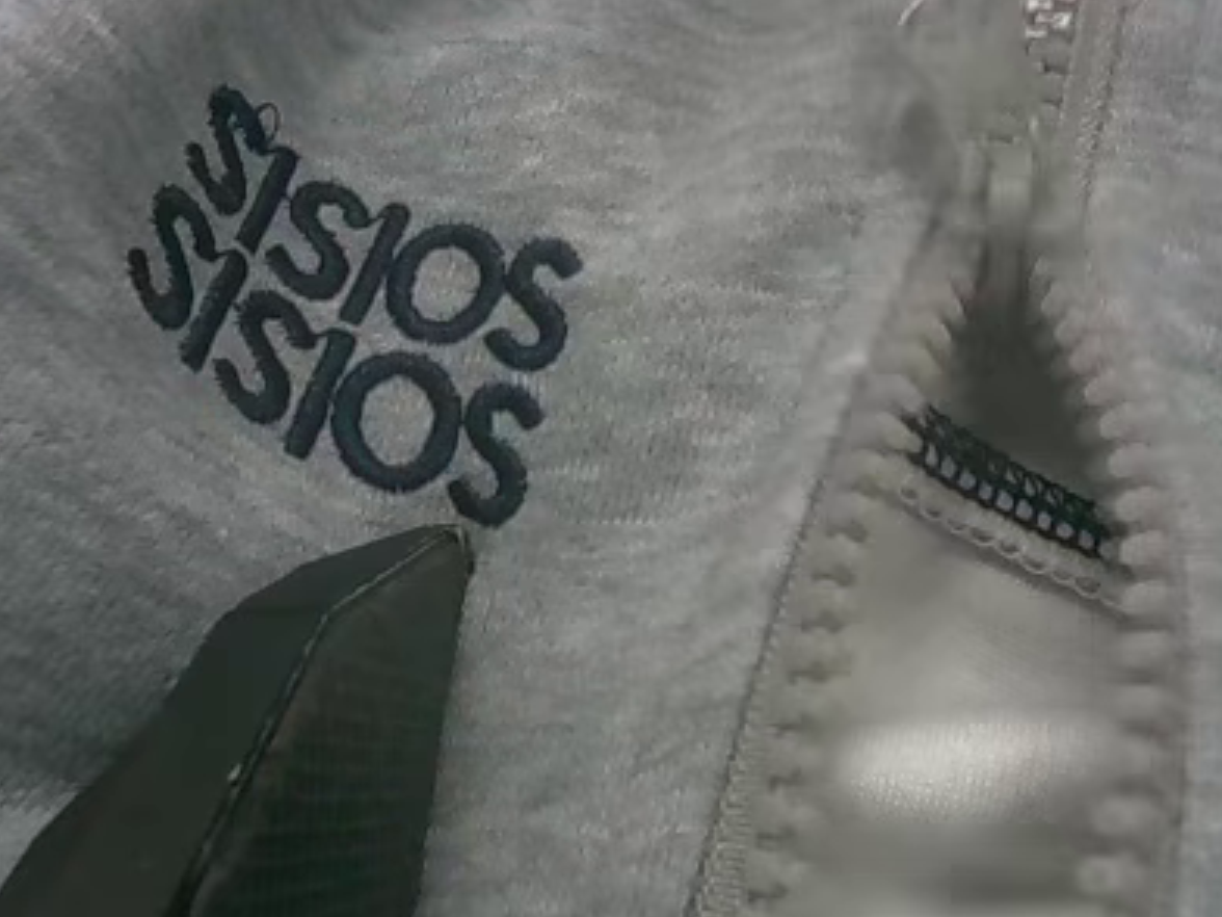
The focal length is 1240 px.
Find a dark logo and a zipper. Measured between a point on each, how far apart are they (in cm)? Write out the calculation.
Dark logo: pixel (363, 335), depth ≈ 10.5 cm
Zipper: pixel (1008, 194), depth ≈ 10.8 cm
Gap in the image plane ≈ 5.7 cm
Depth gap = 10.8 − 10.5 = 0.3 cm
Distance = √(gap in the image plane² + depth gap²) = √(5.7² + 0.3²) = 5.7 cm
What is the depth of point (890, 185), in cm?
11.0
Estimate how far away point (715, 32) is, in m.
0.123
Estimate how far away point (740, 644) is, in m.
0.089
